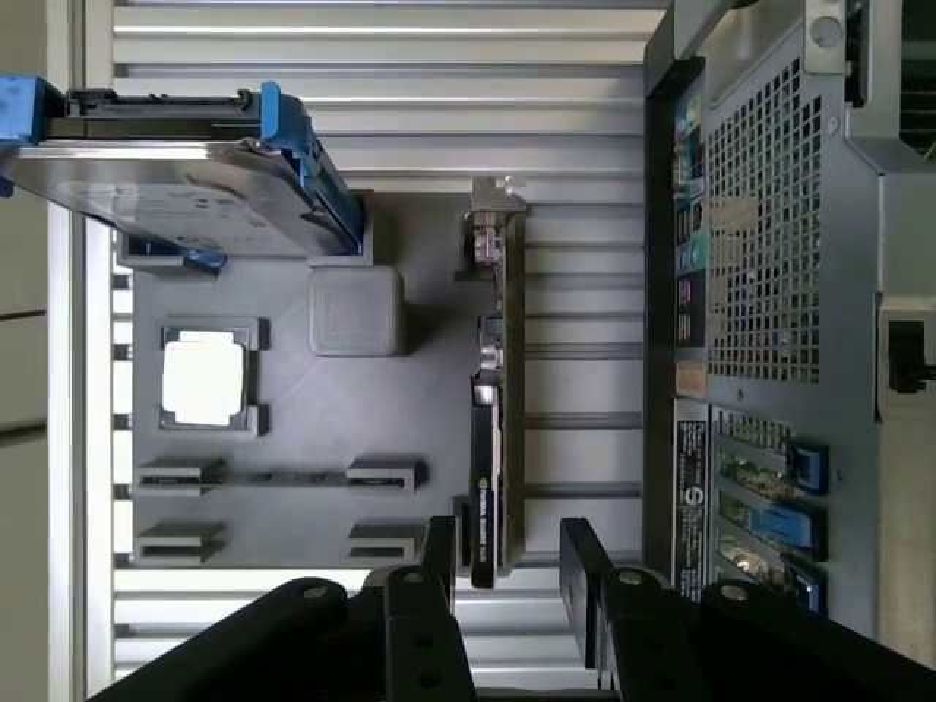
would the grey block be more than 7 cm across
Answer yes or no.
Answer:
no
What distance is the gpu from the camera at? Roughly is fine. Use a full sentence.
Answer:
Looking through the camera, the gpu is about 24 cm away.
Is it the hard drive or the tray that's closer to the camera? Use a full sentence.
Answer:
Checking the hard drive against the tray, the one with less depth is the hard drive.
If I'm looking through this camera, how far away is the CPU chip? Roughly is fine. Use a full sentence.
Answer:
The CPU chip appears at a camera distance of 30 cm.
Report the point-to-point distance between the hard drive at x=163, y=176 and the grey block at x=354, y=310. Roughly is fine. Use a full sentence.
Answer:
The Euclidean distance from the hard drive to the grey block measures 8 cm.
Report the depth value at the grey block. Roughly is fine. Use a full sentence.
Answer:
The distance from the camera to the grey block is 18 cm.
